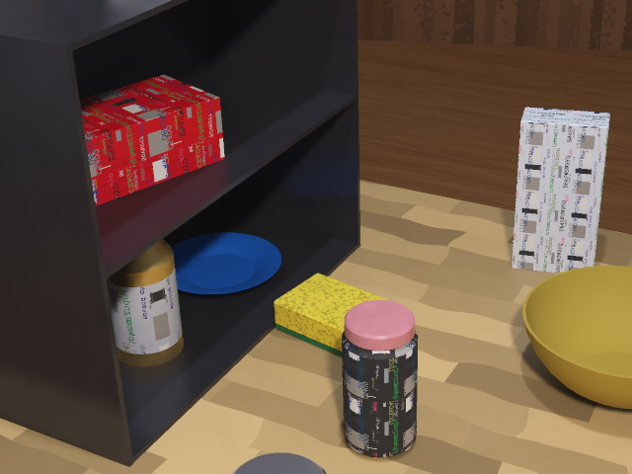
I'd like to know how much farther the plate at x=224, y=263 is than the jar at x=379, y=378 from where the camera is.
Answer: 34.1 cm
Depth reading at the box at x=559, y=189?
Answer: 112.6 cm
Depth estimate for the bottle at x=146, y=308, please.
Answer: 100.0 cm
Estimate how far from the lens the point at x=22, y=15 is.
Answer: 80.1 cm
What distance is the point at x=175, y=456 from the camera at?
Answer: 91.7 cm
